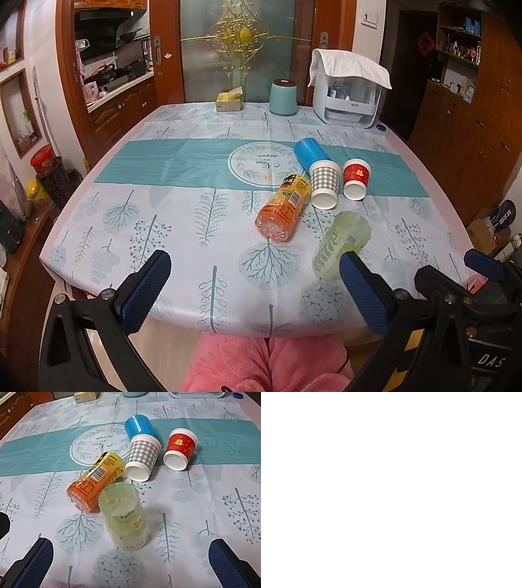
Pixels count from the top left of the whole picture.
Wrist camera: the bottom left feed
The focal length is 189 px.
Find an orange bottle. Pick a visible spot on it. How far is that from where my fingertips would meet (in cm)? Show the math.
Where the fingertips would meet: at (132, 540), depth ≈ 12.9 cm
Orange bottle: at (96, 480), depth ≈ 38.9 cm
Ahead = object depth - fingertip depth = 38.9 - 12.9 = 26.0 cm
Right of the fingertips ≈ -7.3 cm
Down from the fingertips ≈ -5.3 cm
Total distance = √(ahead² + right² + down²) = √(26.0² + (-7.3)² + (-5.3)²) = 27.5 cm
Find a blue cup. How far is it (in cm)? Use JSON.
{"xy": [140, 427], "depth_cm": 50.2}
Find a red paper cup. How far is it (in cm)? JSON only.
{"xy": [179, 449], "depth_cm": 42.2}
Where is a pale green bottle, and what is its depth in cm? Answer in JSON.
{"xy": [125, 519], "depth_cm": 26.2}
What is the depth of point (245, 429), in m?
0.549
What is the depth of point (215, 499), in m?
0.385
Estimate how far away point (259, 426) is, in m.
0.555
